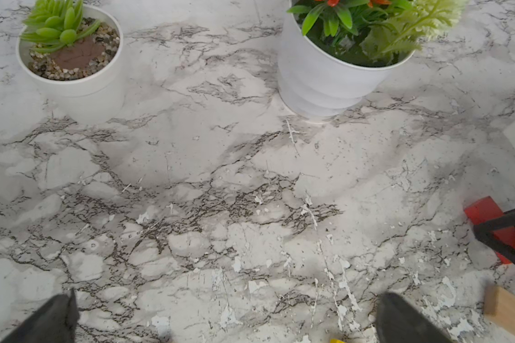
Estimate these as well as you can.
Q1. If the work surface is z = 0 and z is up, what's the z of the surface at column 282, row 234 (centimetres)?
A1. 0 cm.

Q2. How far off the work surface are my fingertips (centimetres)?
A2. 21 cm.

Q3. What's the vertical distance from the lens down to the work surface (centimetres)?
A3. 31 cm.

